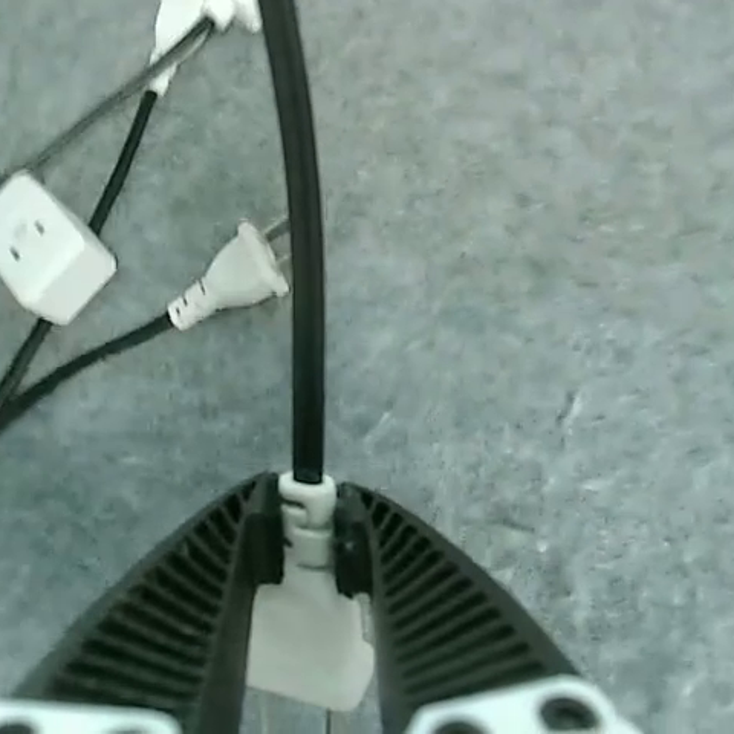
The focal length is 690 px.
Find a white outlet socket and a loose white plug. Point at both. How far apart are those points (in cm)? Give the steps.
White outlet socket: at (42, 245), depth: about 22.6 cm
Loose white plug: at (233, 276), depth: about 21.7 cm
Gap across the image: about 6.5 cm
Depth gap = 22.6 - 21.7 = 0.9 cm
Straight-line distance = sqrt(gap across the image^2 + depth gap^2) = sqrt(6.5^2 + 0.9^2) = 6.6 cm
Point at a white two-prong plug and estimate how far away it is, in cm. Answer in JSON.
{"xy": [306, 620], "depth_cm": 12.5}
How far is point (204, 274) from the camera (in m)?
0.232
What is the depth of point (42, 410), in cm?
23.4
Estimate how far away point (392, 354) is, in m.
0.205
